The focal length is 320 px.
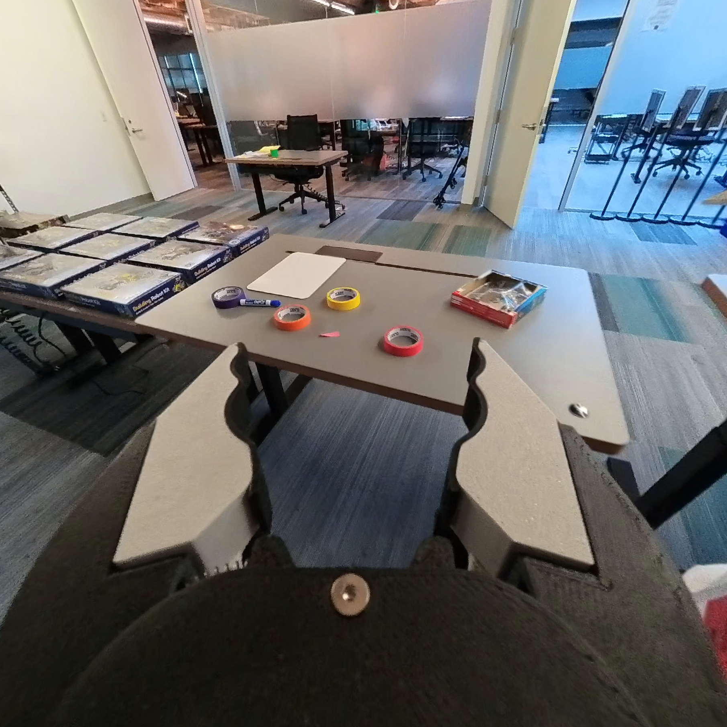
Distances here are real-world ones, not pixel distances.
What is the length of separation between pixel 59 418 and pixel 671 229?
17.487ft

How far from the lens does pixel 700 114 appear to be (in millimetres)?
3140

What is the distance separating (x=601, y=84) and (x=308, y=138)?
3.162 metres

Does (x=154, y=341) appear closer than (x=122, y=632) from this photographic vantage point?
No

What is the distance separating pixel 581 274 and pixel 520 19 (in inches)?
148.45

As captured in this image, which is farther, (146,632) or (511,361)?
(511,361)

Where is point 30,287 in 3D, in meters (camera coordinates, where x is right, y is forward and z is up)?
(-1.183, 1.137, 0.267)

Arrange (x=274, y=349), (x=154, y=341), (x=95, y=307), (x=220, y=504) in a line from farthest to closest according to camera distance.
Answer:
(x=154, y=341)
(x=95, y=307)
(x=274, y=349)
(x=220, y=504)

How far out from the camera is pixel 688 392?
167.5cm

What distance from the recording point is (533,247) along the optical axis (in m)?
3.206

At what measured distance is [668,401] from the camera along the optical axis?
5.343ft

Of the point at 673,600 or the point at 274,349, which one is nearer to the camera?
the point at 673,600

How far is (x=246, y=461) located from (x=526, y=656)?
6.2 centimetres

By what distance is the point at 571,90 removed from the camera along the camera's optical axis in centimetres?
425.4

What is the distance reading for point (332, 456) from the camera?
4.715 ft

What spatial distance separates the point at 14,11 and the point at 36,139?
1141 mm

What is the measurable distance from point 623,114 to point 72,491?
5350 mm

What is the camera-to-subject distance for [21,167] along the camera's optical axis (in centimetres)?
367.7

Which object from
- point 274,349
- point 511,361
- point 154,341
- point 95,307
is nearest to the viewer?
point 511,361

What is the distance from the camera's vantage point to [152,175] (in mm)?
4880

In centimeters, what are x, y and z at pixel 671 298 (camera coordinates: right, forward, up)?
(222.5, 239.0, 46.7)

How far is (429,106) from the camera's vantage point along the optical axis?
3.951 metres

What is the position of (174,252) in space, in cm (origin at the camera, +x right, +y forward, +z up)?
(-75.2, 128.5, 44.0)
